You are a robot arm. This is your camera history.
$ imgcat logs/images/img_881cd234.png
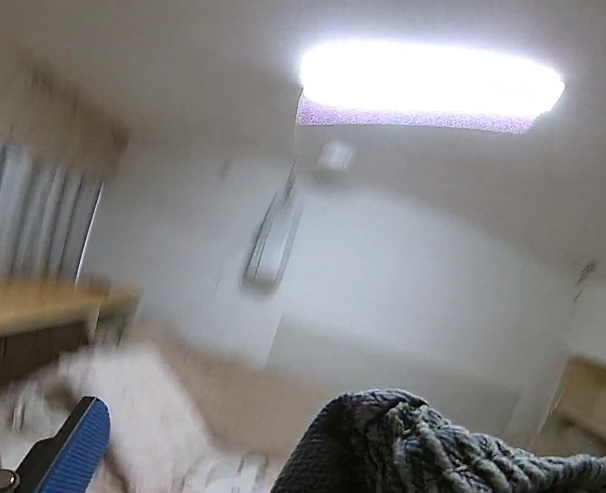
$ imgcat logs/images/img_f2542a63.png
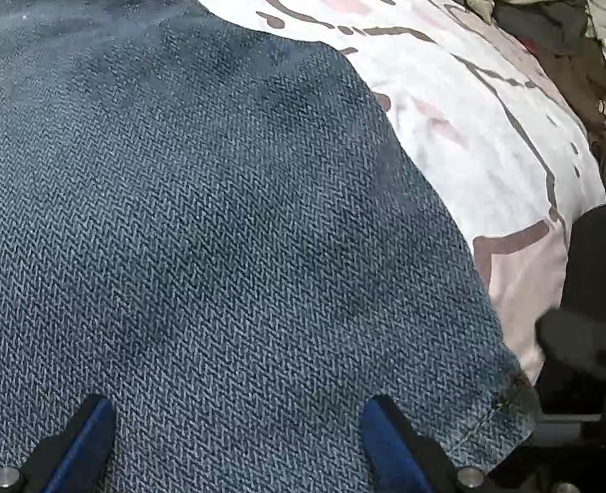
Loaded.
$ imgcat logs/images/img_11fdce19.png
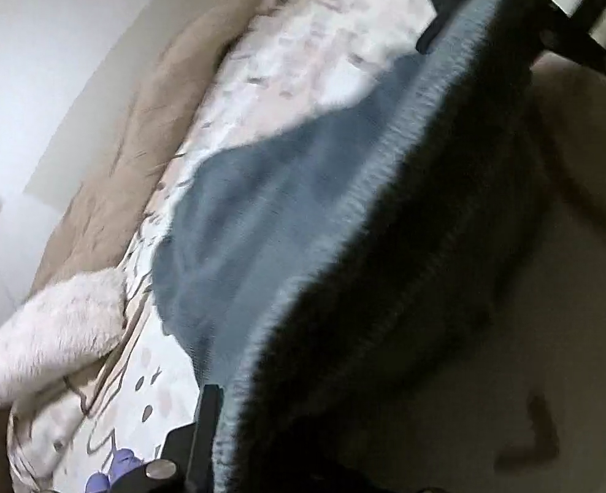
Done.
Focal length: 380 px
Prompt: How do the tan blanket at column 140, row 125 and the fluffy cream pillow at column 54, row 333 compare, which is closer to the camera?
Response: the fluffy cream pillow

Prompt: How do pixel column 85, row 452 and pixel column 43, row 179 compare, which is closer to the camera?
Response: pixel column 85, row 452

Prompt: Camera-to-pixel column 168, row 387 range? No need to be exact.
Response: about 360 mm

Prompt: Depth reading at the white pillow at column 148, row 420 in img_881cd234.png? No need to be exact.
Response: about 750 mm

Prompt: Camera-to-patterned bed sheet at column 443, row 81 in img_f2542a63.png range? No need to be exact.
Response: about 273 mm

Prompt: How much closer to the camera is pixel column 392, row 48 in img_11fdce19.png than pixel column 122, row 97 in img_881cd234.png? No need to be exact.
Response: 718 mm

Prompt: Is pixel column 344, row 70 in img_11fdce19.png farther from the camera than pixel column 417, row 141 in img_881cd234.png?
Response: nope

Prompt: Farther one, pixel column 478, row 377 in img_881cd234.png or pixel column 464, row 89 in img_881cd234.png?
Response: pixel column 478, row 377 in img_881cd234.png

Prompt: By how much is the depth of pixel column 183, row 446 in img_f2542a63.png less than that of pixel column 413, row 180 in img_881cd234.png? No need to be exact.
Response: 1163 mm

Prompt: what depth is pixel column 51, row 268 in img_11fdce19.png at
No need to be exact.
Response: about 957 mm

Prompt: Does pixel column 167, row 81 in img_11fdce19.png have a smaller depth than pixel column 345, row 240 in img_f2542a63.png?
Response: nope

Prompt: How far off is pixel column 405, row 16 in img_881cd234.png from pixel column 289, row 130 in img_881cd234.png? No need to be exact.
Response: about 670 mm

